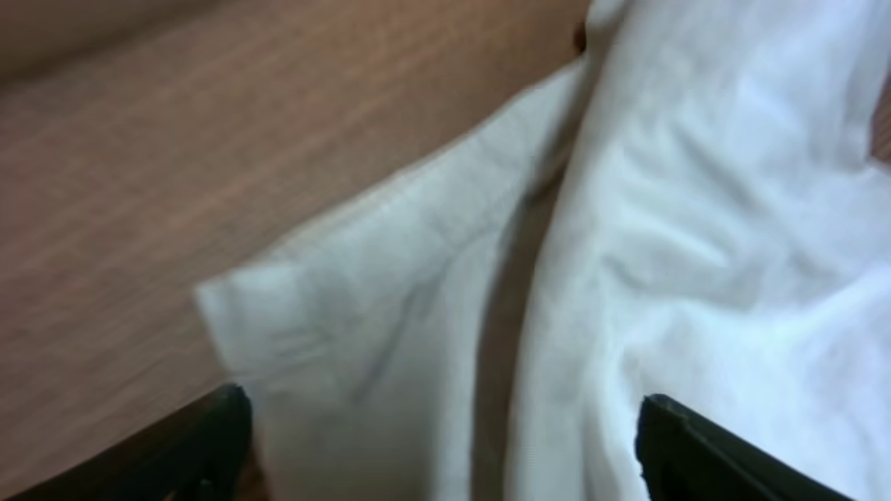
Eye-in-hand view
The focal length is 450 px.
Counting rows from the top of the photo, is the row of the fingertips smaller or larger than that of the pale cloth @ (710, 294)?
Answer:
Larger.
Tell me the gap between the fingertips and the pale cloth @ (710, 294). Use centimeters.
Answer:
Roughly 12 cm.
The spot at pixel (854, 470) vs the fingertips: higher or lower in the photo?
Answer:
Lower.
